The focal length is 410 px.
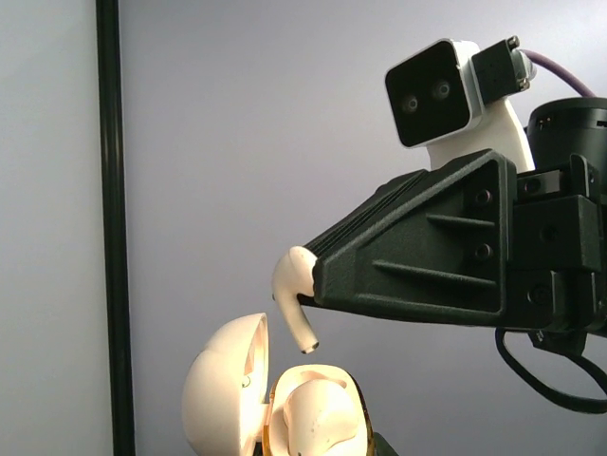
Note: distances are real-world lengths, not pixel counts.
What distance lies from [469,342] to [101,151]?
2.431 ft

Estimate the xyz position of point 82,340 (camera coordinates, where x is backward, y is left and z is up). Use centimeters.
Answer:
(-75.8, 40.1, -20.5)

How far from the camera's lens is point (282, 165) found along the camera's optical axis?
27.63 inches

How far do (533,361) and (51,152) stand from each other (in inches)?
32.59

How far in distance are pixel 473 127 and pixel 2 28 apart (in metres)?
0.747

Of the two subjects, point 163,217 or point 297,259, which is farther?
point 163,217

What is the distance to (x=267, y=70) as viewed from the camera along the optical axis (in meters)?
0.710

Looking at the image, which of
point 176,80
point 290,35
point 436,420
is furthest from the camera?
point 176,80

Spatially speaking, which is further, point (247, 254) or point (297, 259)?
point (247, 254)

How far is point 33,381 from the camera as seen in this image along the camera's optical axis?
66.6 cm

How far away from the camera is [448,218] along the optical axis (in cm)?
14.4

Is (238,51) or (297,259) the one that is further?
(238,51)

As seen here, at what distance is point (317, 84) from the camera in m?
0.678

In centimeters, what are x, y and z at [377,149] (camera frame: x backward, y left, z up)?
(-64.3, -11.7, 12.2)

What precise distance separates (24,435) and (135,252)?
0.340m

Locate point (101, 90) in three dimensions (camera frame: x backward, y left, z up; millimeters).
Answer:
(-810, 390, 266)

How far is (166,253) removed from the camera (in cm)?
78.9

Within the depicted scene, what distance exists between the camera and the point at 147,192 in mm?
804

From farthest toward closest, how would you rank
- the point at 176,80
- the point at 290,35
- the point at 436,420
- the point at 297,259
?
the point at 176,80, the point at 290,35, the point at 436,420, the point at 297,259

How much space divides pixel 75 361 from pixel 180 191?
0.355 metres

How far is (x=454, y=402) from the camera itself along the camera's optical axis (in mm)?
596

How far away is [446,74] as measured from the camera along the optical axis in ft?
0.596

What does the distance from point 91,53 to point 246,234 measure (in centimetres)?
46.3
